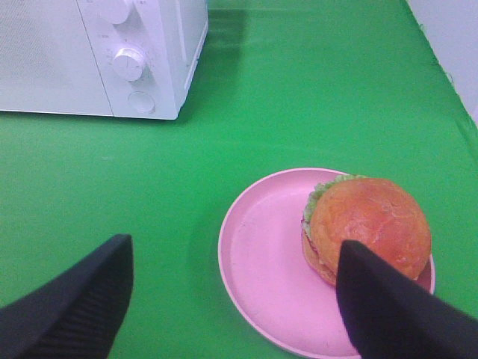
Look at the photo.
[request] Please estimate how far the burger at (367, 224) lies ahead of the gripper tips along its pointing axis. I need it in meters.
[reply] 0.166 meters.
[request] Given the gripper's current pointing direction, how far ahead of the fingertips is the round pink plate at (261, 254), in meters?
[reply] 0.230 meters.
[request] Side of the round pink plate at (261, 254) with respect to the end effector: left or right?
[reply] Right.
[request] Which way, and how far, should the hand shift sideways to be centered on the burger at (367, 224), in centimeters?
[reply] 10.8 centimeters to the right.
